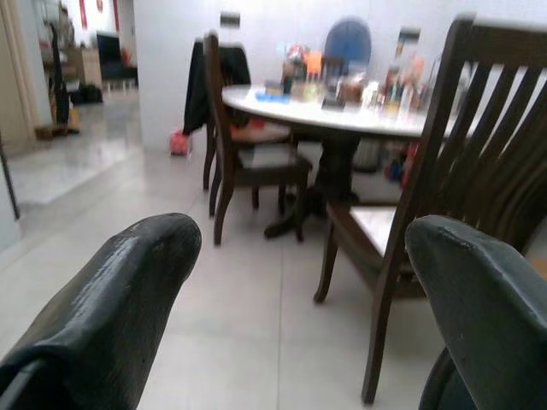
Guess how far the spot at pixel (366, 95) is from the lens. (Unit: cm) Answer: 153.7 cm
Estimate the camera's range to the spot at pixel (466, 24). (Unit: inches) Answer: 22.1 in
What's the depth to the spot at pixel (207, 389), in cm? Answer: 93.0 cm
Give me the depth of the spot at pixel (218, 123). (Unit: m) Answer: 1.370 m
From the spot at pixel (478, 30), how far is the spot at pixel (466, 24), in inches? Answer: 0.9 in
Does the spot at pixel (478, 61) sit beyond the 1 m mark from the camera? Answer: No
